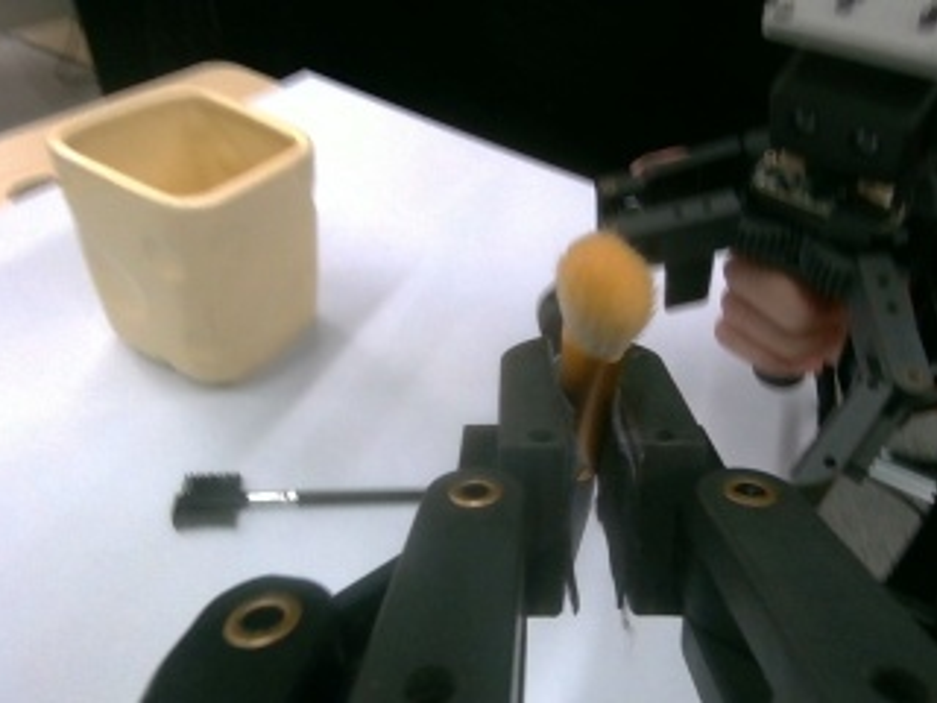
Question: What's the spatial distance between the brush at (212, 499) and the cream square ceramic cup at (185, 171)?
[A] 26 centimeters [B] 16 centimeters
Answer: B

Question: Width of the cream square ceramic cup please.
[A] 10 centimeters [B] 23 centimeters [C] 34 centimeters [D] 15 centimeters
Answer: A

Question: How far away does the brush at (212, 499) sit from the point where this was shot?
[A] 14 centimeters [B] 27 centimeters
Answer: B

